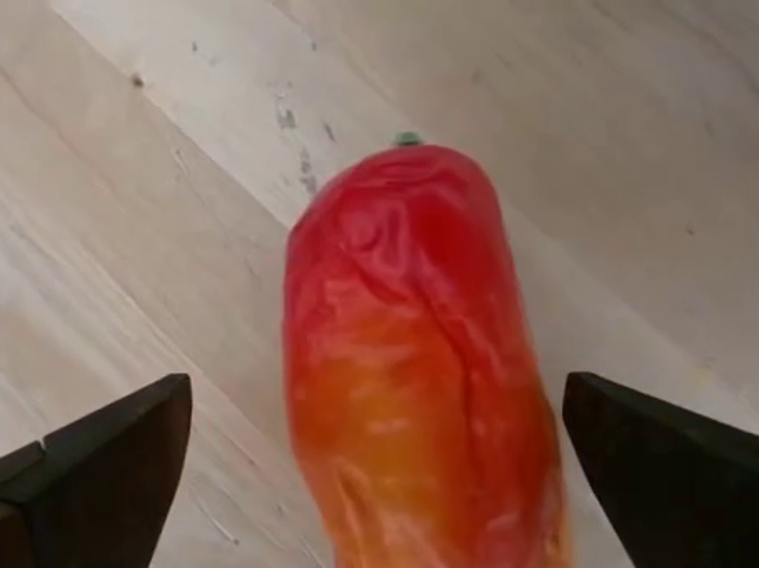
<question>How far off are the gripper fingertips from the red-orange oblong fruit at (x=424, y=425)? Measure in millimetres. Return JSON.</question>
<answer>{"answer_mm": 14}</answer>
